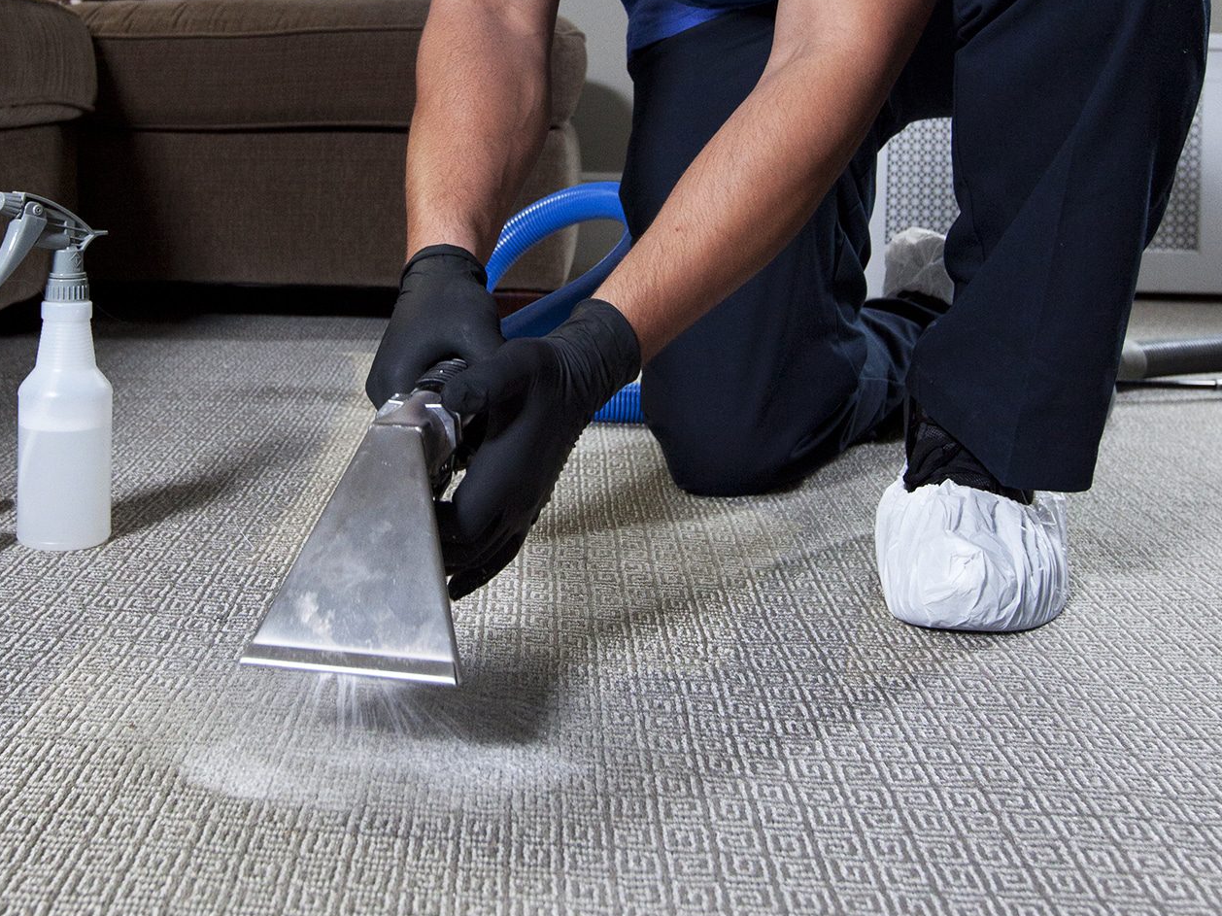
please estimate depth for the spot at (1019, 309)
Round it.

~125 centimeters.

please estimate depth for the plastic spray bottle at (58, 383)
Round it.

~129 centimeters.

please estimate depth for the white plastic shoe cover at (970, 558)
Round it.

~121 centimeters.

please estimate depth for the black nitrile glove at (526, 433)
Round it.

~108 centimeters.

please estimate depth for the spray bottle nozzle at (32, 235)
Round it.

~126 centimeters.

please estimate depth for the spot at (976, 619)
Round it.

~121 centimeters.

